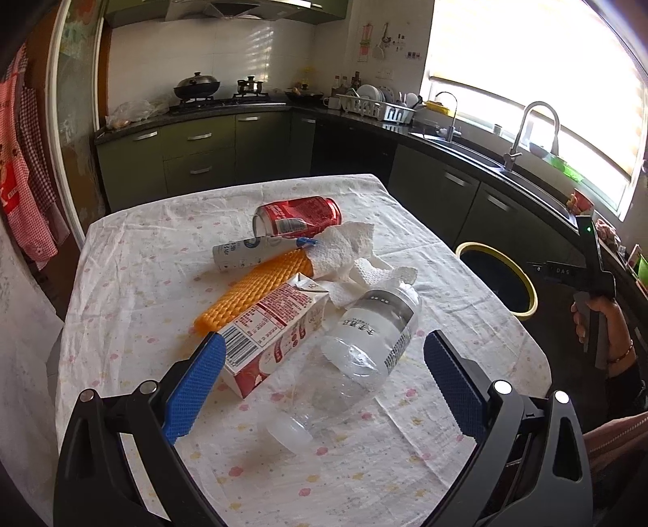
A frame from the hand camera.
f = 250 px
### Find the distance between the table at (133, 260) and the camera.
28.4 centimeters

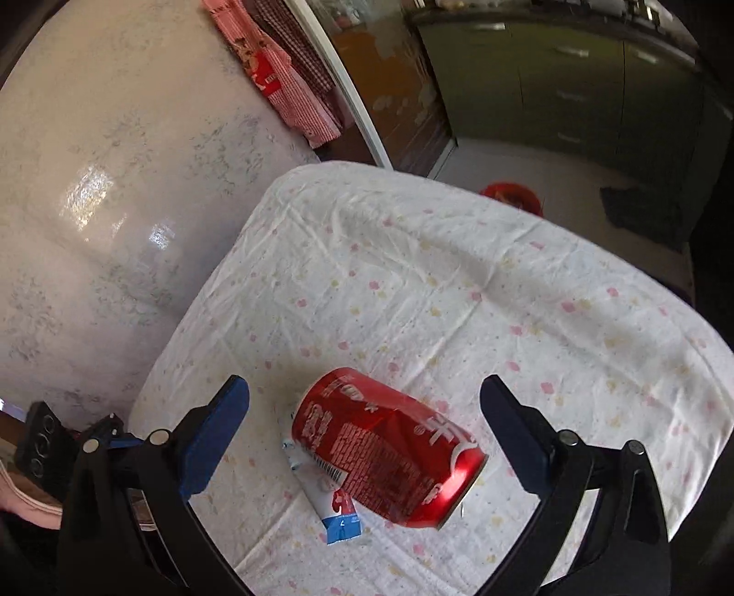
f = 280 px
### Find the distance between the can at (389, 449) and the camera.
13.2 centimeters

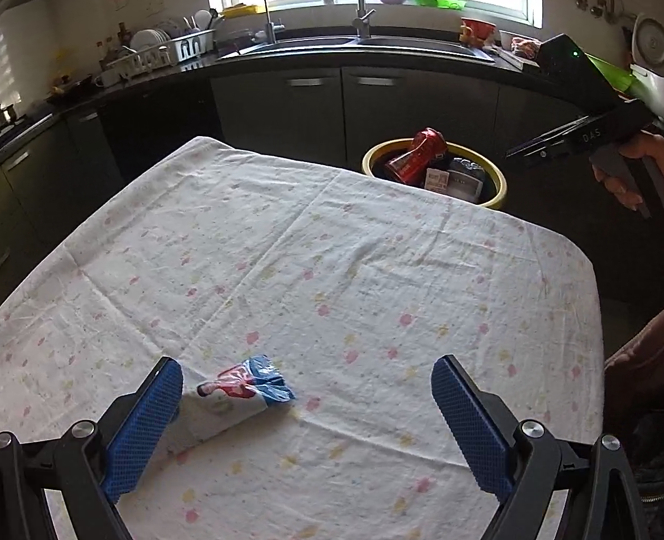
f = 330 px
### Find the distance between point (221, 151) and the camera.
44.4 centimeters

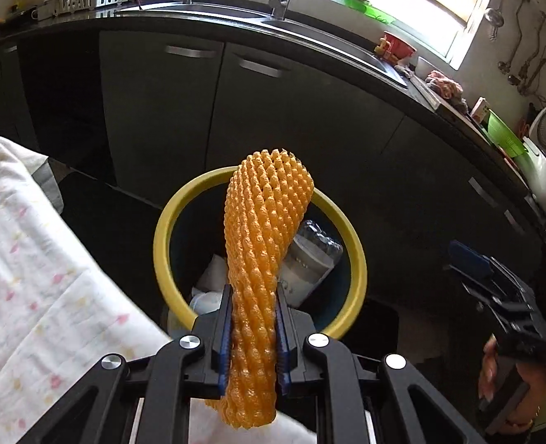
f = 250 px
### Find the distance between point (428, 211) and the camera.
59.8 centimeters

